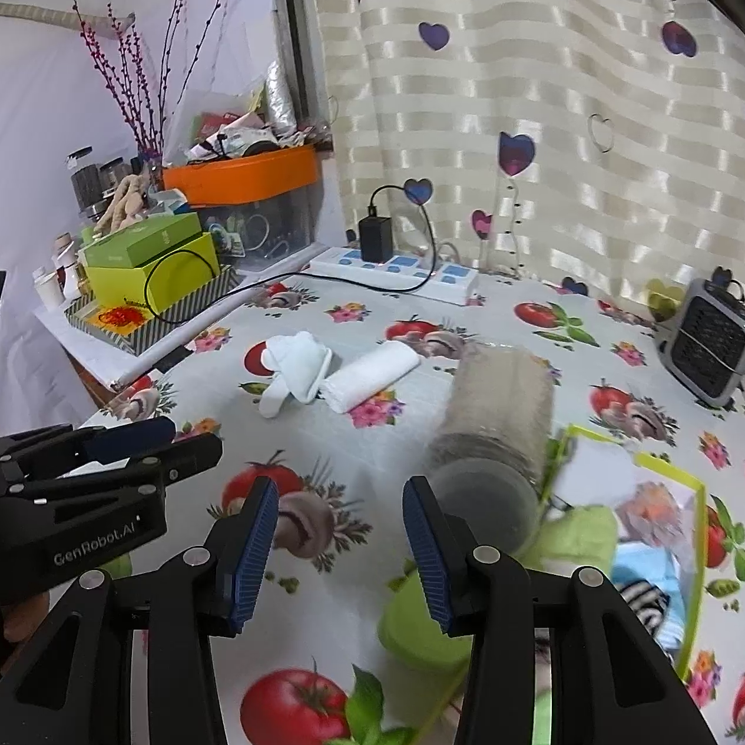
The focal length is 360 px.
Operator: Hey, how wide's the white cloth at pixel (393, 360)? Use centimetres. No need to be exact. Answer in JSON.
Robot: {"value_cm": 4}
